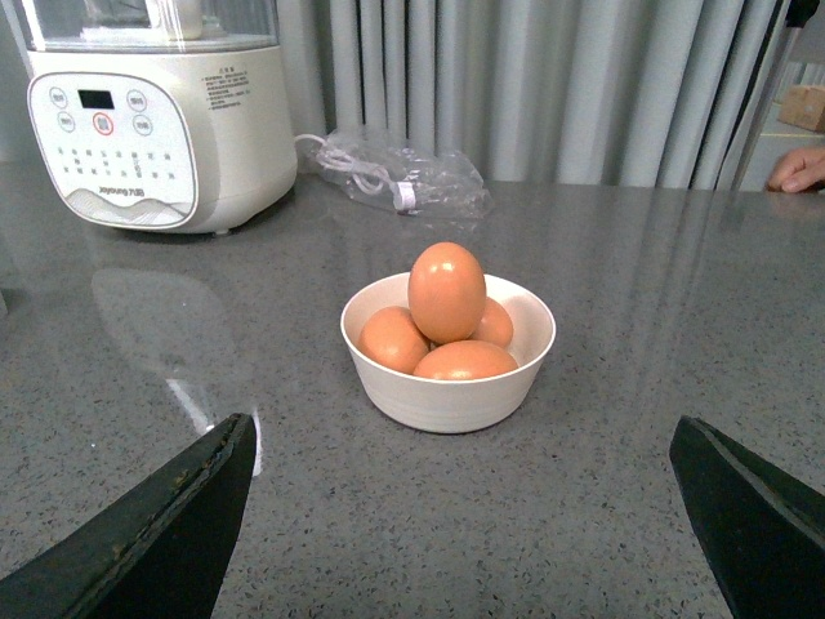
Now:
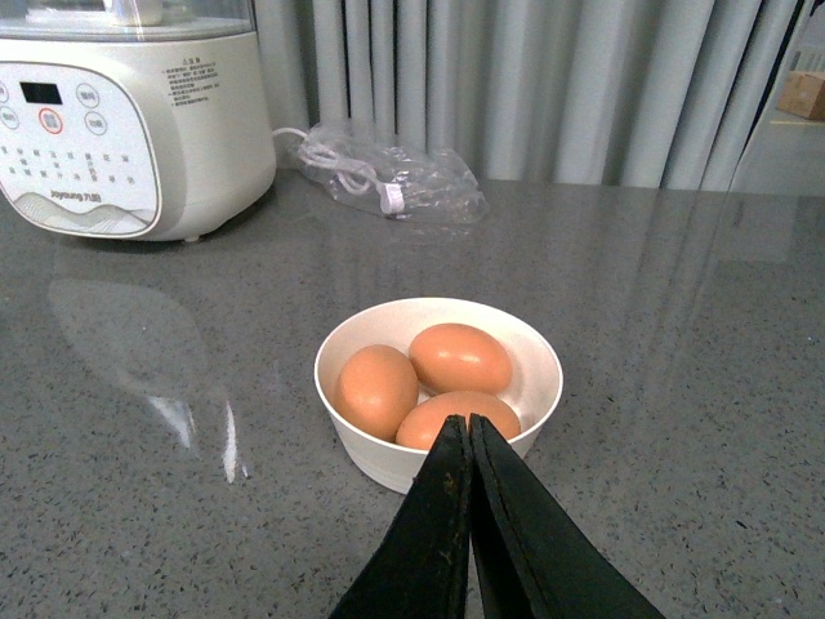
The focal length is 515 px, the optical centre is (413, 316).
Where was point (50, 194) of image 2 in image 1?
[99, 189]
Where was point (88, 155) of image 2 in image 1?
[134, 154]
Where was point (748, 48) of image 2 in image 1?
[733, 55]
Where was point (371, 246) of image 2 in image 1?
[386, 238]
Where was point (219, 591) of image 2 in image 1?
[264, 499]
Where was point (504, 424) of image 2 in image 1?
[502, 363]
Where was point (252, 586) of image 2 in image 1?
[291, 495]
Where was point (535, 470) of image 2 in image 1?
[534, 412]
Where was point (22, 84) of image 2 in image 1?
[80, 92]
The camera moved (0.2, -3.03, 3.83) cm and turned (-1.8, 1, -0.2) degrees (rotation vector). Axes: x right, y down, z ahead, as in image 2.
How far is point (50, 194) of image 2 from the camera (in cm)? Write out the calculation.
In image 1: (99, 189)
Lens distortion: small
Corrected for the turn = (99, 189) rotated by (1.8, -1, 0.2) degrees = (84, 169)
Disparity in x = 84 - 50 = 34 px
Pixels from centre = 84 - 413 = -329 px
Depth = (focal length * move right - pixels from centre * move ahead) / disparity = (515 * 0.2 - (-329) * 3.83) / 34 = (103 - (-1260.07)) / 34 = 1363.07 / 34 = 40.1 cm
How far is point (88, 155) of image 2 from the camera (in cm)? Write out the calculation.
In image 1: (134, 154)
Lens distortion: small
Corrected for the turn = (134, 154) rotated by (1.8, -1, 0.2) degrees = (120, 133)
Disparity in x = 120 - 88 = 32 px
Pixels from centre = 120 - 413 = -293 px
Depth = (focal length * move right - pixels from centre * move ahead) / disparity = (515 * 0.2 - (-293) * 3.83) / 32 = (103 - (-1122.19)) / 32 = 1225.19 / 32 = 38.3 cm
